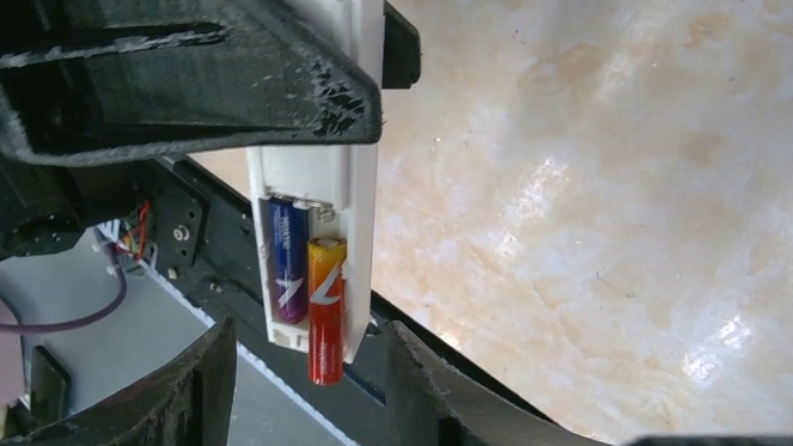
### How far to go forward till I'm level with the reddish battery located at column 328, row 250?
approx. 0.9 centimetres

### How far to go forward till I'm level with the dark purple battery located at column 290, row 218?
approx. 1.5 centimetres

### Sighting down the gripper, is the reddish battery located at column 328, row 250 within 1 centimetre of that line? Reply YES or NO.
NO

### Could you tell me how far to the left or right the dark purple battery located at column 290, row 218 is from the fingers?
0.5 centimetres to the left

